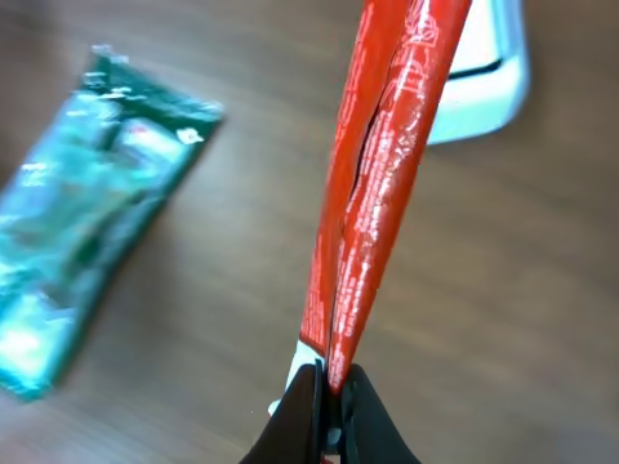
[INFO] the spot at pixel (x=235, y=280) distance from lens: 36.1 centimetres
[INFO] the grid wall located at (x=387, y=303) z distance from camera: No grid wall visible
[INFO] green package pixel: (x=65, y=221)
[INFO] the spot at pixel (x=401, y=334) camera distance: 33.4 centimetres
